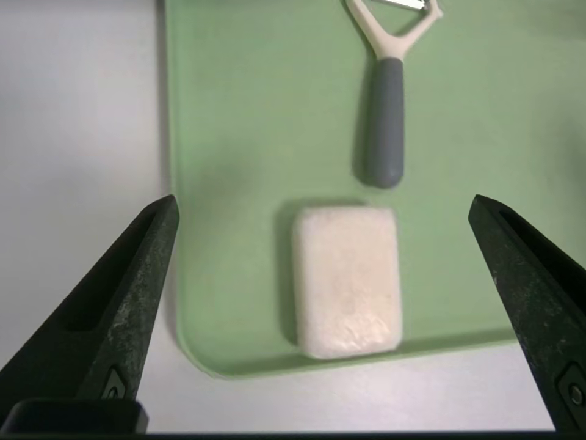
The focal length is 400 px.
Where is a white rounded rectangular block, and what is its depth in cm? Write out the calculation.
Pixel: (345, 249)
Endpoints: (342, 207), (352, 355)
Size in pixels = sqrt((352 - 342)**2 + (355 - 207)**2) = 148 px
True size ~ 8.6 cm
Distance from the camera = focal length * true size / size in pixels = 400 * 8.6 / 148 = 23.2 cm
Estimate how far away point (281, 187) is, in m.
0.25
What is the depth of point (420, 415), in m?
0.26
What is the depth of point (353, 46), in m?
0.27
